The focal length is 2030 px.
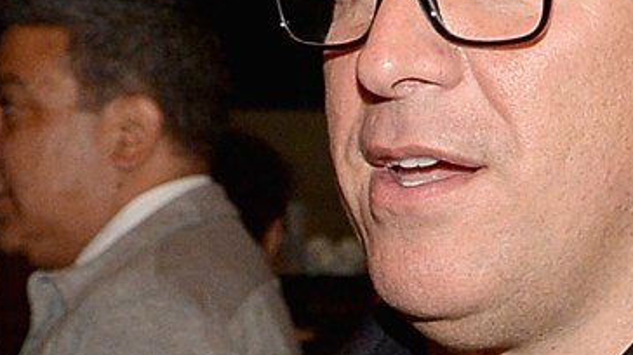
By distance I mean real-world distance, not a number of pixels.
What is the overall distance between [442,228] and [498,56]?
123 millimetres

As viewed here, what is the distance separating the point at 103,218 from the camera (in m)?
3.27

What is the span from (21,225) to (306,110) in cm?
221

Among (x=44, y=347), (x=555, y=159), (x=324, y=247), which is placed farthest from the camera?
(x=324, y=247)

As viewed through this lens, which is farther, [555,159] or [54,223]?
[54,223]

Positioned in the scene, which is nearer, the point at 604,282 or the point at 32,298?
the point at 604,282

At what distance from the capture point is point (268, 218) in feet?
14.4

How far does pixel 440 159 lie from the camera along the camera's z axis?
1378 mm

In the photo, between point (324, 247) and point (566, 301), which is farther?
point (324, 247)

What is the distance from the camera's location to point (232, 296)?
293 centimetres

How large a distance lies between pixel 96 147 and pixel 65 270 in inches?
9.0

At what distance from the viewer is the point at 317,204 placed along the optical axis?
5454 mm

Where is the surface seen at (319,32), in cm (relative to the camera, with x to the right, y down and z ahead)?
(0, -11, 157)

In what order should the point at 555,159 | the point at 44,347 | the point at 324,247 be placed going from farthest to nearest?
the point at 324,247, the point at 44,347, the point at 555,159

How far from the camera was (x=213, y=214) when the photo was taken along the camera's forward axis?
3210 mm

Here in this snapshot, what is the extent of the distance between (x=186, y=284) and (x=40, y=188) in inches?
18.7

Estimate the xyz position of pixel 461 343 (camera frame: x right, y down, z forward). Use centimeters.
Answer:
(10, 12, 141)

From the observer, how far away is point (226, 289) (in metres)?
2.94

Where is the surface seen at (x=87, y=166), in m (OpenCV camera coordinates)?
(-0.36, -0.02, 3.27)

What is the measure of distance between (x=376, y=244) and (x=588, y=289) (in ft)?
0.49

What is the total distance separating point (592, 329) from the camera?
55.8 inches

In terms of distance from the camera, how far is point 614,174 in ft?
4.56

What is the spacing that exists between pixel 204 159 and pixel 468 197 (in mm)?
1977
